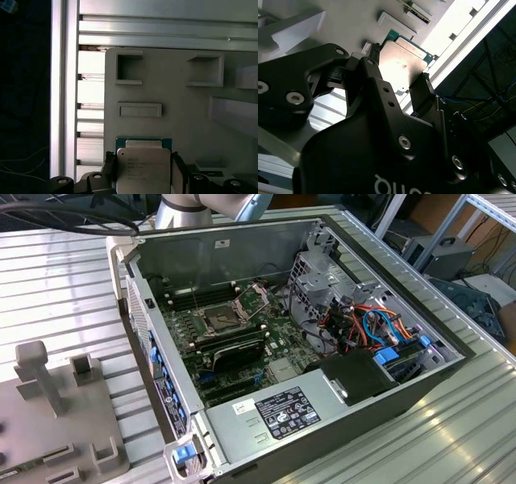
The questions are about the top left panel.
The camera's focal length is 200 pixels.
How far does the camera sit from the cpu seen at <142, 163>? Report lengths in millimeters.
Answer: 152 mm
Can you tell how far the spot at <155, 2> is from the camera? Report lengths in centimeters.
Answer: 25.7 cm
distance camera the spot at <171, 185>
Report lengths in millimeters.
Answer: 153 mm
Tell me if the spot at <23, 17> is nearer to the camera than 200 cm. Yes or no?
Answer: Yes
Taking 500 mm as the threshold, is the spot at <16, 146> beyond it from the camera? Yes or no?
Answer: Yes
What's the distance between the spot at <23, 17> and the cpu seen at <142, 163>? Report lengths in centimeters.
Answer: 119.1 cm
